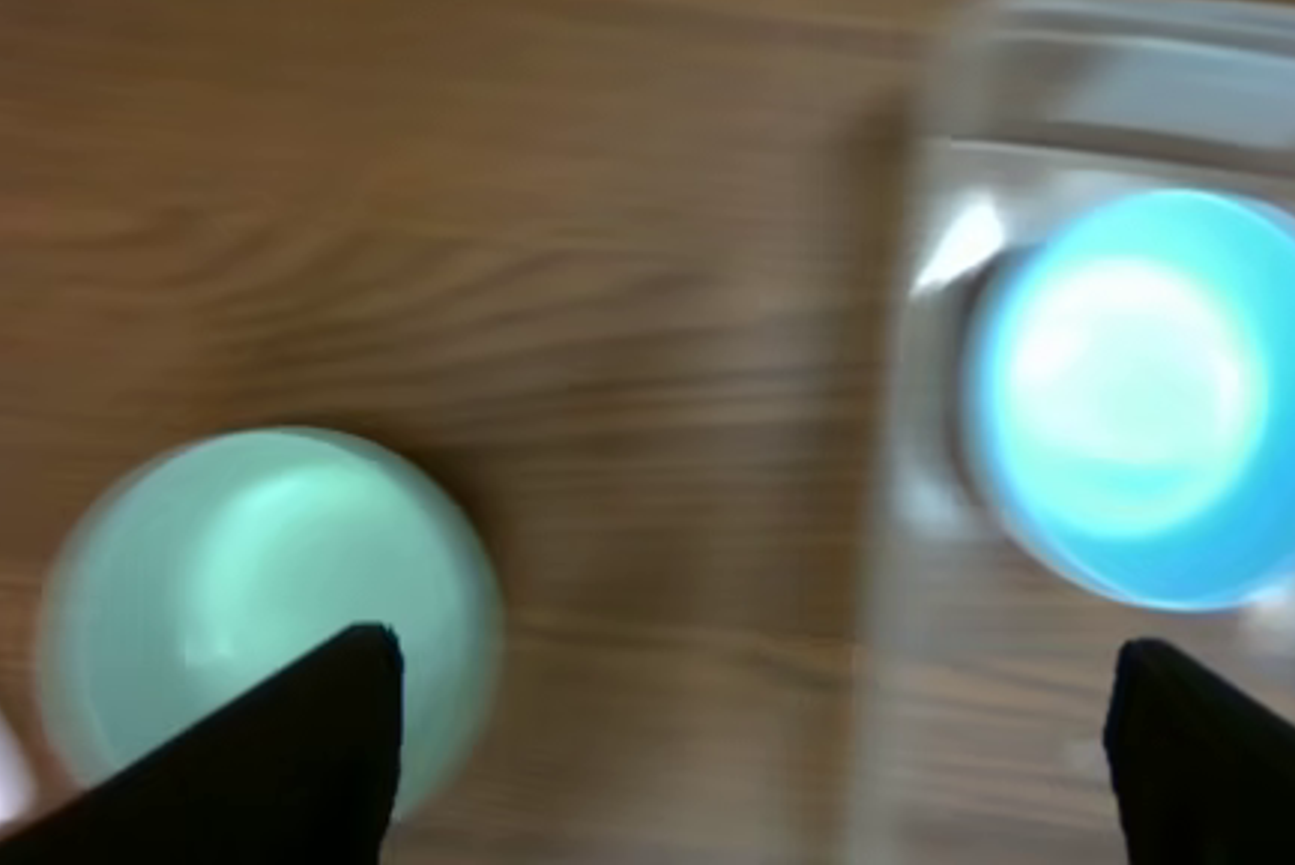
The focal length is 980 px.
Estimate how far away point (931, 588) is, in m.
0.330
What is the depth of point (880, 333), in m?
0.334
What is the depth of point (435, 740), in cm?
31.1
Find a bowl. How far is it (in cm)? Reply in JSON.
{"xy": [276, 534], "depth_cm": 31.7}
